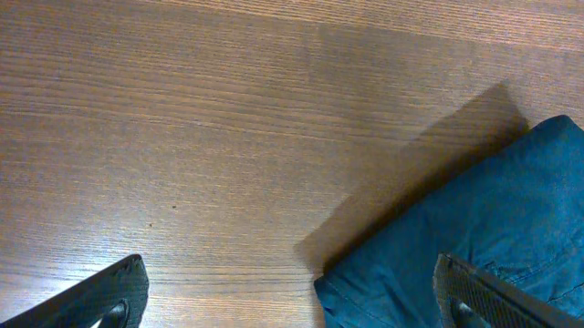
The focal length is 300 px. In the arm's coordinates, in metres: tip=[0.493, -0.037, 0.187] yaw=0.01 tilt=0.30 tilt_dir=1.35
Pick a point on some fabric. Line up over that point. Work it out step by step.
Fabric: at (502, 218)
Where the gripper would land: (277, 166)
Gap right in the image ~ 0.194 m
Gap up in the image ~ -0.036 m
Image right, in the arm's axes = (cos(yaw), sin(yaw)) = (cos(0.01), sin(0.01)) = (1.000, 0.010)
Image up, in the arm's axes = (-sin(yaw), cos(yaw)) = (-0.010, 1.000)
Move = gap right * image right + gap up * image up = 0.194 * (1.000, 0.010) + (-0.036) * (-0.010, 1.000) = (0.194, -0.034) m
New position = tip + move = (0.493, -0.037) + (0.194, -0.034) = (0.687, -0.071) m
Length of the move = sqrt(0.194**2 + (-0.034)**2) = 0.197 m
Lined up before the move (within 0.02 m)? 0.197 >= 0.02, so no
